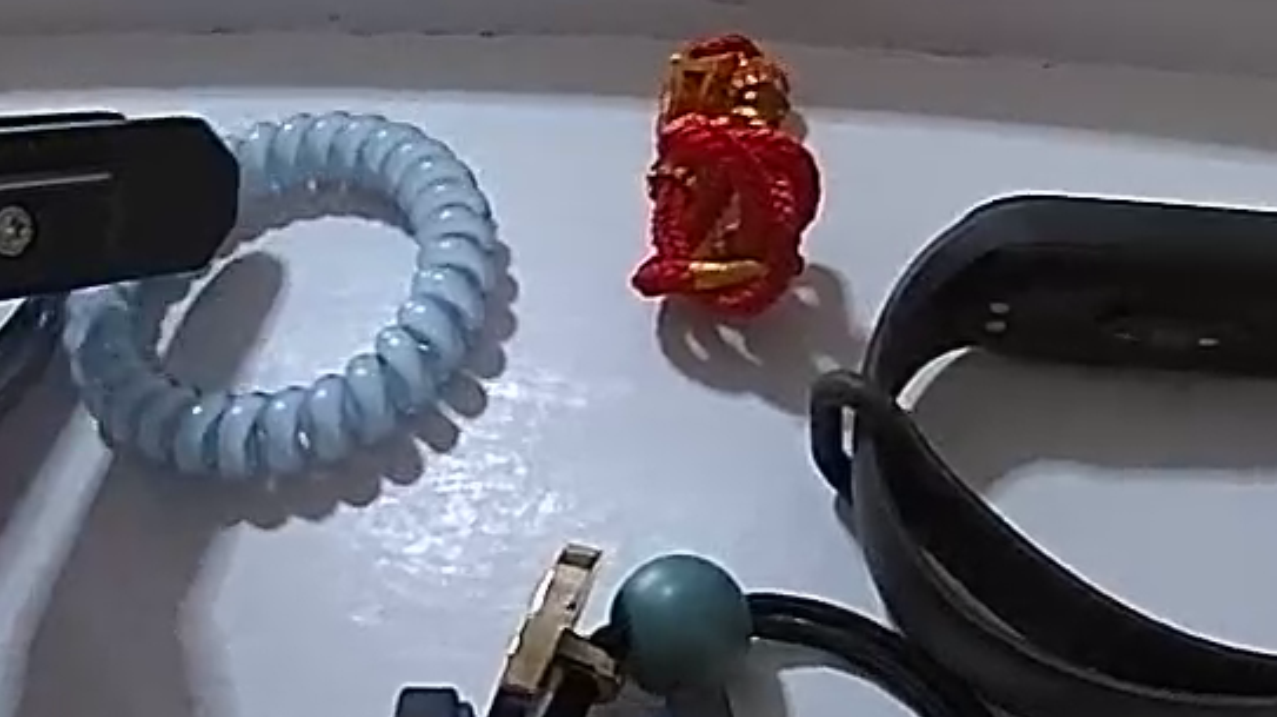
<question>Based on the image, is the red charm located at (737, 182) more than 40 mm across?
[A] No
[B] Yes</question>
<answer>A</answer>
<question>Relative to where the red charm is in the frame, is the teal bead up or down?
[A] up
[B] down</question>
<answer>B</answer>
